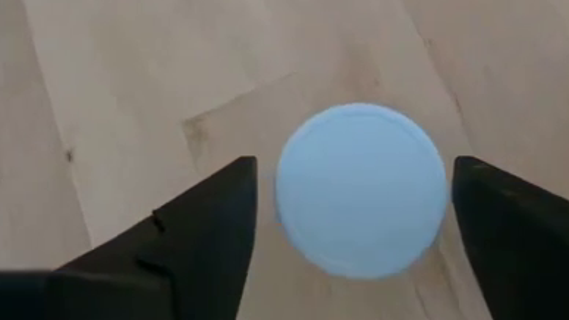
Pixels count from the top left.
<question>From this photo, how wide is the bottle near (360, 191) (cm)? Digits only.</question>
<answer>3.6</answer>
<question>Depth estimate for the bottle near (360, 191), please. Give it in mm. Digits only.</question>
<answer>98</answer>
